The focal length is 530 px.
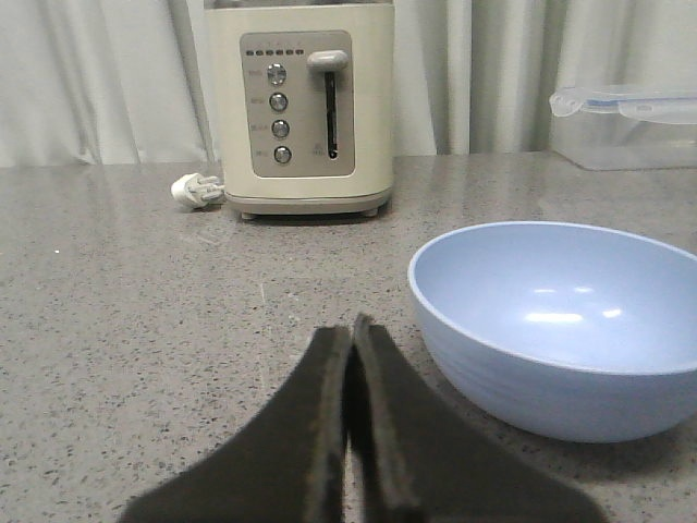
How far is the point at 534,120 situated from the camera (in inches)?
27.57

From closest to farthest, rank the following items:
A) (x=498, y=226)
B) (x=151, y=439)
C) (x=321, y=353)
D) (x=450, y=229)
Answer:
1. (x=321, y=353)
2. (x=151, y=439)
3. (x=498, y=226)
4. (x=450, y=229)

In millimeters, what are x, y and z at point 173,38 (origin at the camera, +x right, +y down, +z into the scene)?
(-208, -235, 636)

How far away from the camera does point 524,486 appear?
2.45 inches

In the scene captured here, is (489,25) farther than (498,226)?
Yes

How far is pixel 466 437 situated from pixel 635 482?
165 mm

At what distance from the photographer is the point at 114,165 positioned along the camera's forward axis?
2.251 feet

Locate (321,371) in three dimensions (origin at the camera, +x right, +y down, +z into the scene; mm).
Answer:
(-5, 24, 96)

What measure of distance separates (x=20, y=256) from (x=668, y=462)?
0.432m

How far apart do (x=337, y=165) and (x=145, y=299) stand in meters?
0.177

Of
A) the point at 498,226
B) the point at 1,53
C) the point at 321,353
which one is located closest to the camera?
the point at 321,353

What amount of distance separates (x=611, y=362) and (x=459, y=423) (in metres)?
0.213

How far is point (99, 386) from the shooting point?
0.849 ft

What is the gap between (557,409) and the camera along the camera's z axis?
0.185 m

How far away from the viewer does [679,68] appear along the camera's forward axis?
0.665m

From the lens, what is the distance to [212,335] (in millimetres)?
299

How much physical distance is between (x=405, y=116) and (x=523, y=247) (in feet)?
1.347

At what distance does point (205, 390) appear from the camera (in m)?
0.253

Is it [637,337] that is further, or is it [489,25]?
[489,25]

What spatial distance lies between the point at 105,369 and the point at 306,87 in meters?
0.241

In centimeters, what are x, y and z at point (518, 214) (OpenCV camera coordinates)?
(14.8, -2.0, 46.8)

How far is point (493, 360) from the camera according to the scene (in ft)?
0.609
